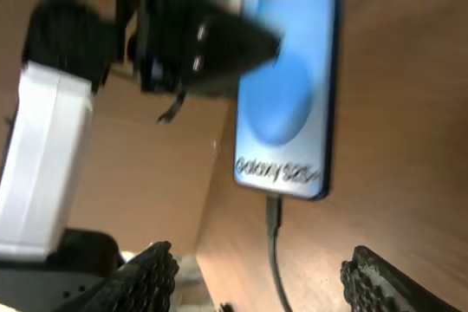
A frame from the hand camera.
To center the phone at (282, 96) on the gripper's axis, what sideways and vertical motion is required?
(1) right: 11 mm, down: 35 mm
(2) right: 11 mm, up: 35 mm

(2) right: 11 mm, up: 35 mm

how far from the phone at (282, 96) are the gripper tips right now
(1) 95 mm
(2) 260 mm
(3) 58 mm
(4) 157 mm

(1) 95 mm

